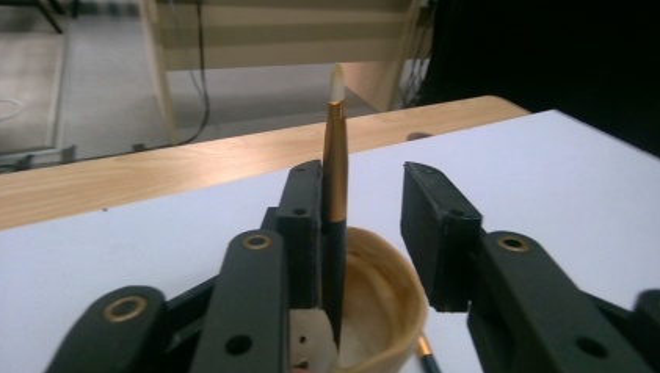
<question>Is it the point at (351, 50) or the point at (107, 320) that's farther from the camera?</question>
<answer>The point at (351, 50) is more distant.</answer>
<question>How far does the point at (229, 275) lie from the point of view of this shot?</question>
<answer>Estimated at 0.06 m.</answer>
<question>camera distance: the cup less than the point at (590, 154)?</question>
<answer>Yes</answer>
